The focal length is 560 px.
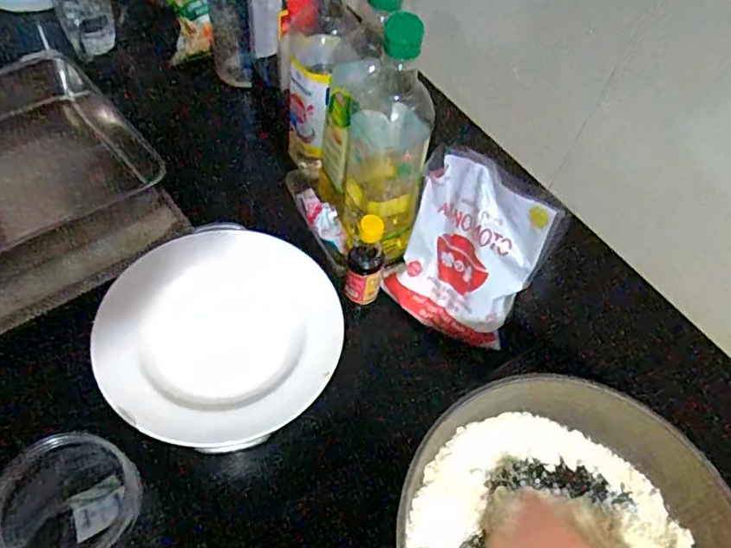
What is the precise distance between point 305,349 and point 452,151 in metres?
0.25

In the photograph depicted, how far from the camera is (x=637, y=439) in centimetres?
44.3

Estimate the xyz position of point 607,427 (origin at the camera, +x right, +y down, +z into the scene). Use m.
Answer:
(0.196, 0.124, 0.456)

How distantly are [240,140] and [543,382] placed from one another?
2.229 ft

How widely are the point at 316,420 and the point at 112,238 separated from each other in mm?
316

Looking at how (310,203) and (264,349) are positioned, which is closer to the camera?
(264,349)

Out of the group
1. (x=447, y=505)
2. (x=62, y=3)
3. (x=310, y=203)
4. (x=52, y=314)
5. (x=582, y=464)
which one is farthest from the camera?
(x=62, y=3)

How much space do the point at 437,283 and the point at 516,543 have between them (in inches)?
12.42

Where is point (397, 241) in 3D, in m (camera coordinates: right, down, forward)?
(0.039, -0.039, 0.679)

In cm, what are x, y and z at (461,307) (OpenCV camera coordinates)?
(10.5, 3.6, 61.2)

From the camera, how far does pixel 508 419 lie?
0.46 metres

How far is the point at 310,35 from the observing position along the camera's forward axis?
0.69m

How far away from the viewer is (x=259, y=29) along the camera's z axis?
0.79 m

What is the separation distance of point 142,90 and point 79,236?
405 mm

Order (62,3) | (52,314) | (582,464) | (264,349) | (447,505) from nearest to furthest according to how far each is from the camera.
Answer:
(447,505)
(582,464)
(264,349)
(52,314)
(62,3)

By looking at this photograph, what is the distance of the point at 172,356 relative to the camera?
50.9 centimetres

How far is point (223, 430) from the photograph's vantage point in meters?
0.46

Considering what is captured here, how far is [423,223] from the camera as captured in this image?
62.5 centimetres

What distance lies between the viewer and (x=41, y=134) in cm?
78.1

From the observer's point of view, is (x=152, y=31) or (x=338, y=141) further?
(x=152, y=31)

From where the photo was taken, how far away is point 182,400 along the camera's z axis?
484 mm

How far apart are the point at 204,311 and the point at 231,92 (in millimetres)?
498

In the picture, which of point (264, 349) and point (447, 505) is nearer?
point (447, 505)
